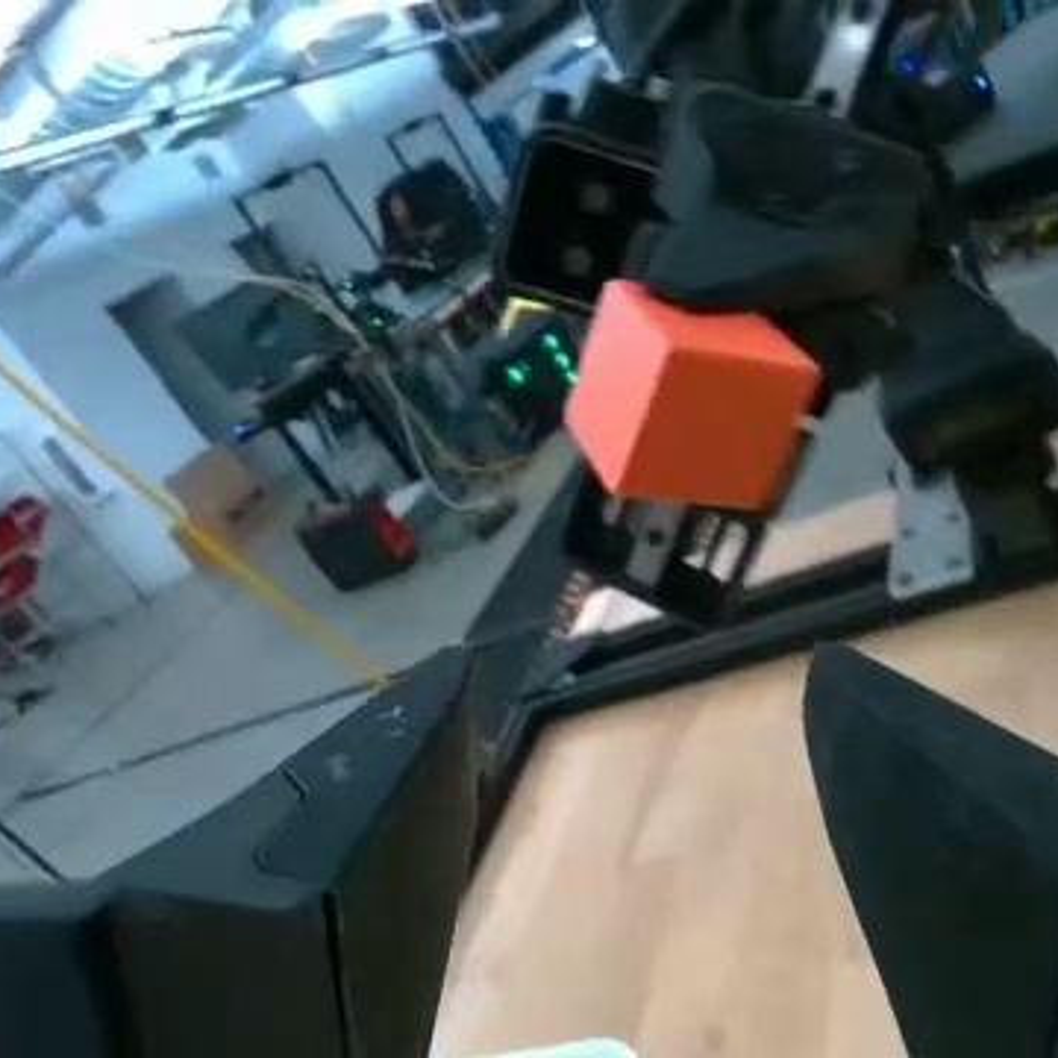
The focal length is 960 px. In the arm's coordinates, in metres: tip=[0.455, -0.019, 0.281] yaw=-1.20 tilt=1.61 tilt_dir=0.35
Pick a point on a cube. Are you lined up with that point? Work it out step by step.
Cube: at (689, 389)
Spot straight below the gripper: below the image
Gap right in the image ~ 0.023 m
Gap up in the image ~ 0.056 m
Image right, in the arm's axes = (cos(yaw), sin(yaw)) = (cos(-1.20), sin(-1.20)) = (0.362, -0.932)
Image up, in the arm's axes = (-sin(yaw), cos(yaw)) = (0.932, 0.362)
Move = gap right * image right + gap up * image up = 0.023 * (0.362, -0.932) + 0.056 * (0.932, 0.362) = (0.061, -0.001) m
Target = tip + move = (0.455, -0.019) + (0.061, -0.001) = (0.516, -0.020) m
Length of the move = sqrt(0.061**2 + (-0.001)**2) = 0.061 m
Lined up (within 0.02 m)? 0.061 >= 0.02, so no
